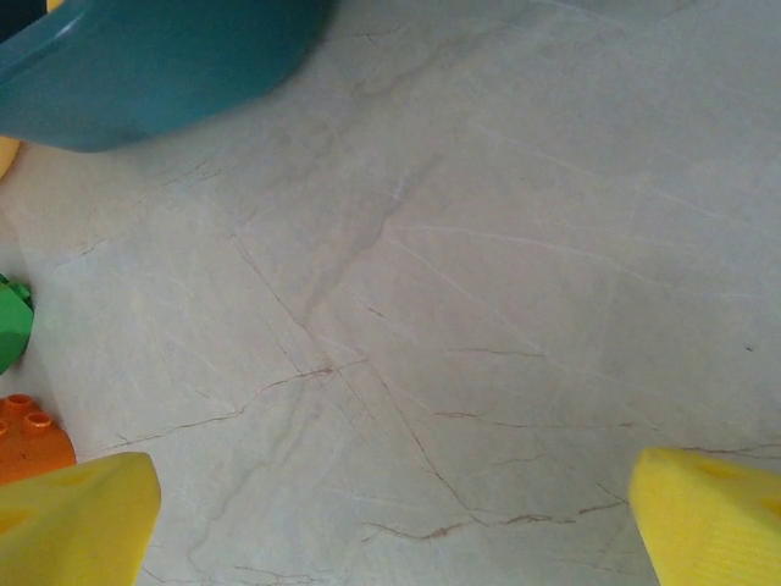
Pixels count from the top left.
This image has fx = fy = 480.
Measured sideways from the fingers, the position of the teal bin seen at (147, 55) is 6 cm to the left.
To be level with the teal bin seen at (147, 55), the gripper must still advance 6 cm.
